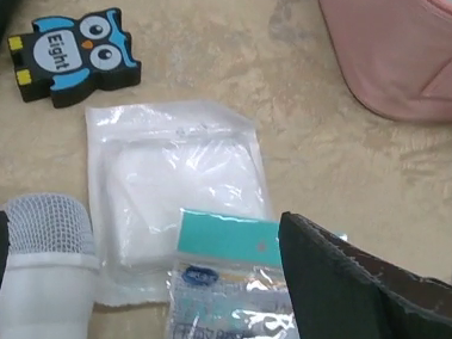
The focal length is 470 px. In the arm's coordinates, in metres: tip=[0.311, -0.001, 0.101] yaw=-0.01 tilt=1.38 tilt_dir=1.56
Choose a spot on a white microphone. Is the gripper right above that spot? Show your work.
White microphone: at (47, 314)
Where the gripper would land: (142, 287)
Error right in the image: about -0.035 m
Error up in the image: about -0.018 m
Image right, in the arm's axes = (cos(yaw), sin(yaw)) = (cos(-0.01), sin(-0.01)) = (1.000, -0.010)
Image up, in the arm's axes = (-sin(yaw), cos(yaw)) = (0.010, 1.000)
Move = error right * image right + error up * image up = -0.035 * (1.000, -0.010) + (-0.018) * (0.010, 1.000) = (-0.035, -0.018) m
New position = tip + move = (0.311, -0.001) + (-0.035, -0.018) = (0.276, -0.019) m
Distance to move = sqrt((-0.035)^2 + (-0.018)^2) = 0.039 m
Lined up (within 0.02 m)? 0.039 >= 0.02, so no
